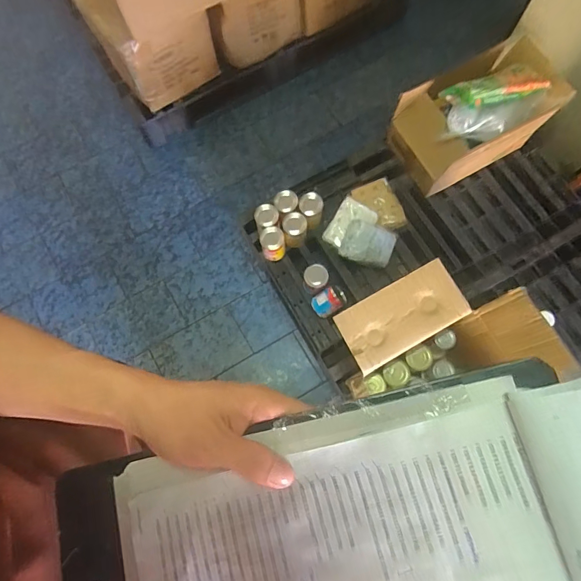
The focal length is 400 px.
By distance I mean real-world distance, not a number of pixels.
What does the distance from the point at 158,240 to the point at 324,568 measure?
1424mm

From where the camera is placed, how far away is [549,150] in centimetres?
148.3

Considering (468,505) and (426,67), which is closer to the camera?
(468,505)

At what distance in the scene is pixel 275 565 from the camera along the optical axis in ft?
0.806

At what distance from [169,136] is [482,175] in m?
1.197

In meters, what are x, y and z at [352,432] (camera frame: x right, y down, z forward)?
(0.039, 0.090, 0.250)

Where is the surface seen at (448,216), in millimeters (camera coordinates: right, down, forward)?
(526, -246, 1338)

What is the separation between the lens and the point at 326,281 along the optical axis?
3.954ft

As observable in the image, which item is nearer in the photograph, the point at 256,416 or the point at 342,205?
the point at 256,416

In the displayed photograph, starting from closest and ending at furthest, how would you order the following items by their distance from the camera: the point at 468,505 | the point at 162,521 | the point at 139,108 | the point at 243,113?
1. the point at 468,505
2. the point at 162,521
3. the point at 139,108
4. the point at 243,113

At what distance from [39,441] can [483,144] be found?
1267 mm

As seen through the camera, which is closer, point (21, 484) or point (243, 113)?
point (21, 484)

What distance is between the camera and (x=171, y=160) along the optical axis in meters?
1.627

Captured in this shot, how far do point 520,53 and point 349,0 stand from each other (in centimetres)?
63.1

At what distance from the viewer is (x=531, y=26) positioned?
1261mm

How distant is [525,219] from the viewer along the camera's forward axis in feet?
4.300

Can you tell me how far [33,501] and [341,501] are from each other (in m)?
0.227

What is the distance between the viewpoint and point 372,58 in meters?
1.732

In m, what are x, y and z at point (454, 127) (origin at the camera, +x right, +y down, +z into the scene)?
(0.483, -0.480, 1.186)

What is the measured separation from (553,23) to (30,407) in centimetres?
164.6

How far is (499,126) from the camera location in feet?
3.789

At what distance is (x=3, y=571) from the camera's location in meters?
0.248

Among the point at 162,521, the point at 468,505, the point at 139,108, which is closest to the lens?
the point at 468,505
